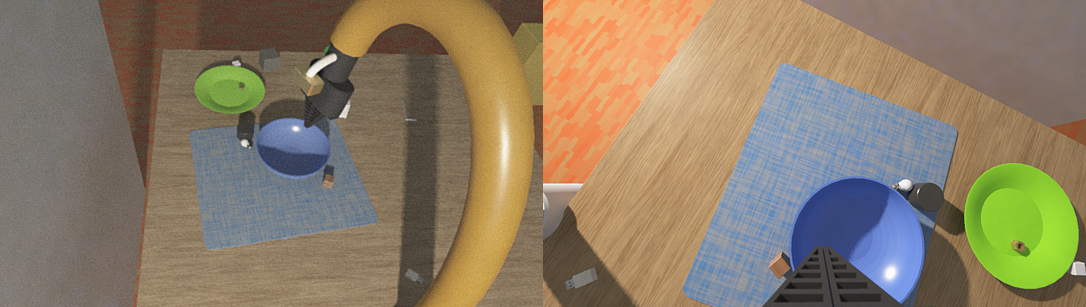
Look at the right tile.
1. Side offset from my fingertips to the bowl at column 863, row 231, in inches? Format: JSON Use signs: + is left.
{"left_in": -3.1}
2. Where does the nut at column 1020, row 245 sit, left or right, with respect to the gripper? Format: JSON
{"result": "right"}
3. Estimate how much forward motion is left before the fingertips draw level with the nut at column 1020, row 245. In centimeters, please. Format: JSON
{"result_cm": 19.9}
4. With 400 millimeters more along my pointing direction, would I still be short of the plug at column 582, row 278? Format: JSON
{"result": false}
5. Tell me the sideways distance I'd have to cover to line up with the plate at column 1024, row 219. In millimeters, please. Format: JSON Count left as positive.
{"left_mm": -365}
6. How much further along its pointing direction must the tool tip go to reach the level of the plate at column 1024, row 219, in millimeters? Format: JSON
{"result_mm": 211}
